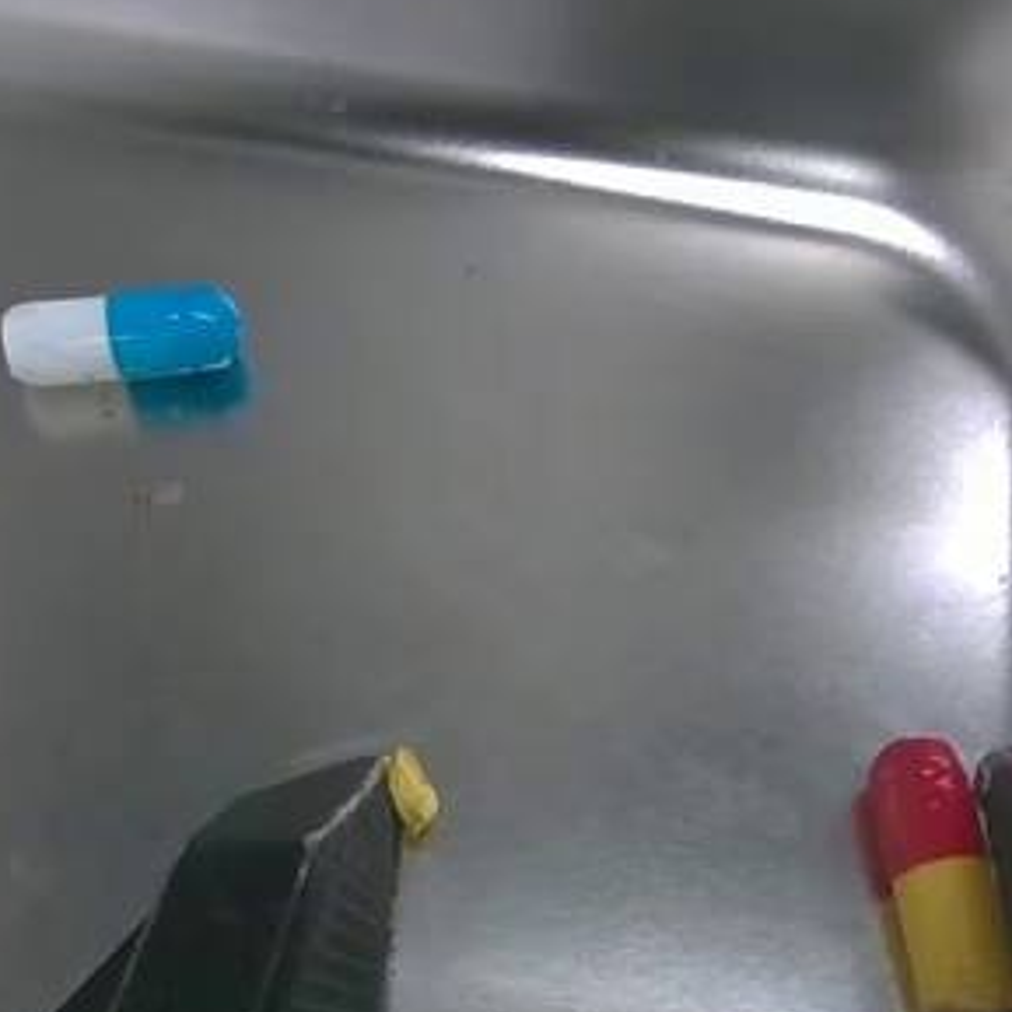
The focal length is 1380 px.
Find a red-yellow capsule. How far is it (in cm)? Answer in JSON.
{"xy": [926, 821], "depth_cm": 10.2}
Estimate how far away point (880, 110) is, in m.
0.13
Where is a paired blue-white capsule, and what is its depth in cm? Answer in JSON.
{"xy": [131, 337], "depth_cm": 11.8}
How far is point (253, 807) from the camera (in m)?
0.10
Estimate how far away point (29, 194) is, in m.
0.13
